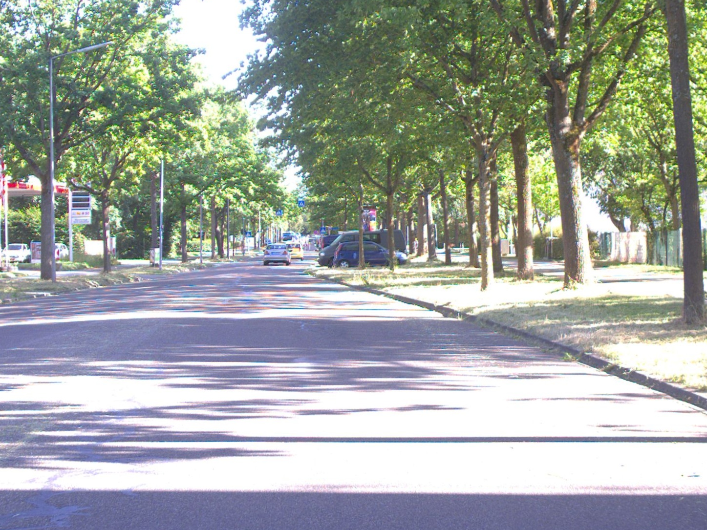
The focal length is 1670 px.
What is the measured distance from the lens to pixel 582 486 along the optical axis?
10.2m

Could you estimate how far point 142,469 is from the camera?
11.1 meters

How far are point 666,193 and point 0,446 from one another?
61.5 metres

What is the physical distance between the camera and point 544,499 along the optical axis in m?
9.73

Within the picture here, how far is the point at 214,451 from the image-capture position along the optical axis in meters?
12.0

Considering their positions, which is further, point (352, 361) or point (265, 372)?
point (352, 361)

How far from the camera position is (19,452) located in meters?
11.9

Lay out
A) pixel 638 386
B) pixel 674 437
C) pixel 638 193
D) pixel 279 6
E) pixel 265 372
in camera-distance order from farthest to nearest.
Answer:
pixel 638 193 > pixel 279 6 > pixel 265 372 > pixel 638 386 > pixel 674 437

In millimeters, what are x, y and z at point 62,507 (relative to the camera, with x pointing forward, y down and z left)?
(9451, 1363, 1645)

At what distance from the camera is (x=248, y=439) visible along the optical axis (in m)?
12.6

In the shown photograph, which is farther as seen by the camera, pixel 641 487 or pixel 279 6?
pixel 279 6

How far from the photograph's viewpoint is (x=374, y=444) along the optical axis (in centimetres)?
1238

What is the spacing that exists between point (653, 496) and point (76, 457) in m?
4.10

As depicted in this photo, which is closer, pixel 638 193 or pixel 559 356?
pixel 559 356

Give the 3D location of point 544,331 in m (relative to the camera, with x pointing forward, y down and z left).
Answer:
(26.06, 1.03, -2.96)

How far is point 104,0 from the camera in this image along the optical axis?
210 feet

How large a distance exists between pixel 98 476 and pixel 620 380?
28.6 ft

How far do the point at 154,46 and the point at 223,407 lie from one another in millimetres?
54742

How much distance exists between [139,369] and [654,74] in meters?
21.8

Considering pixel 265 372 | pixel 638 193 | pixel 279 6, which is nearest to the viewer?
pixel 265 372

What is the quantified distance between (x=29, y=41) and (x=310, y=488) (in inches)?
2101

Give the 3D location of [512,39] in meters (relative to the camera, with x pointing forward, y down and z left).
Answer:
(40.91, -5.48, -3.88)

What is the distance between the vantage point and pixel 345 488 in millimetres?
10235
